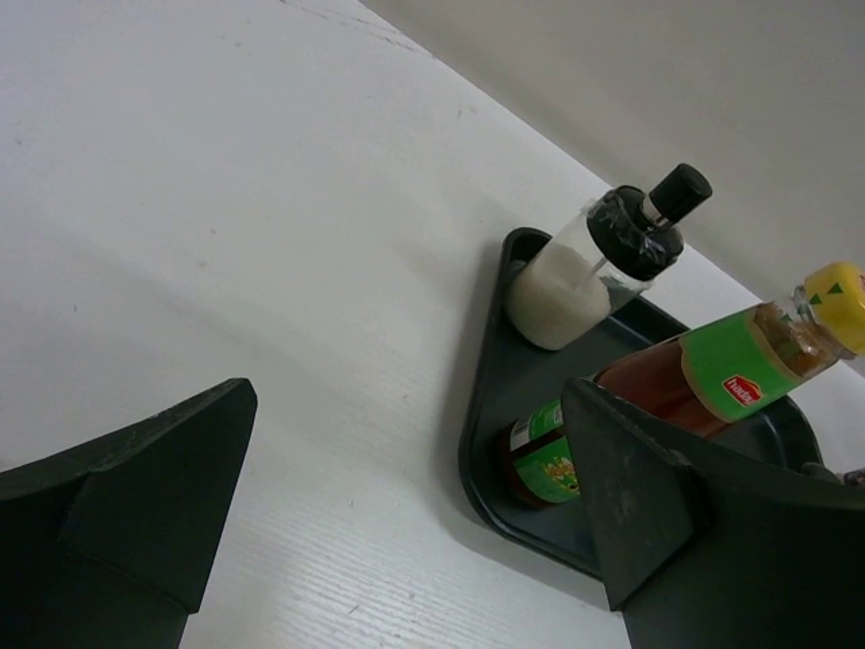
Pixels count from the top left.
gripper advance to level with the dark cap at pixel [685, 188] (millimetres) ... 156
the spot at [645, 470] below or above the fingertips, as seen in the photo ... below
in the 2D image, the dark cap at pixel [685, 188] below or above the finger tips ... above
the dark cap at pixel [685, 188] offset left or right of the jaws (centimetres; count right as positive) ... 14.6
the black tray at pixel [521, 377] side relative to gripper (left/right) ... right
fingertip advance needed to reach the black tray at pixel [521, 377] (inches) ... 4.6
